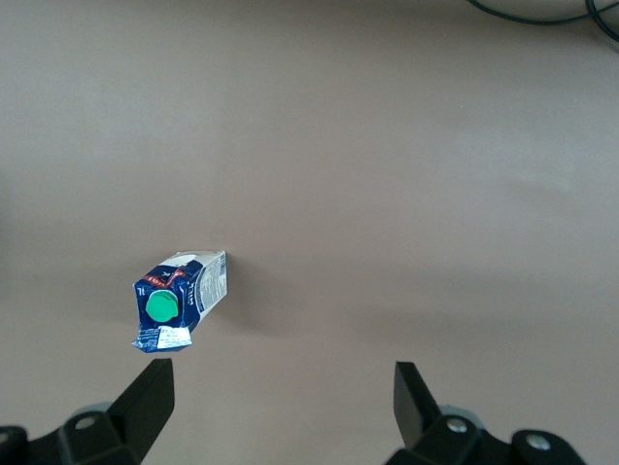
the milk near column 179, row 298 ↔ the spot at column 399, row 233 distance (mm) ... 345
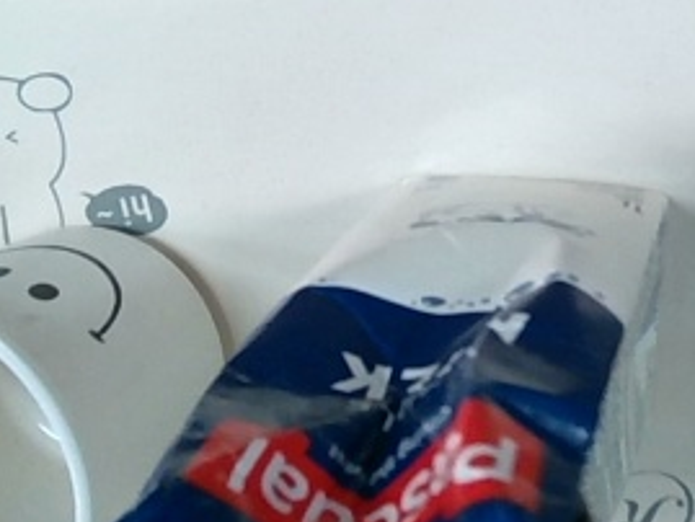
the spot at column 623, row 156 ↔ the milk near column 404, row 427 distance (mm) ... 162
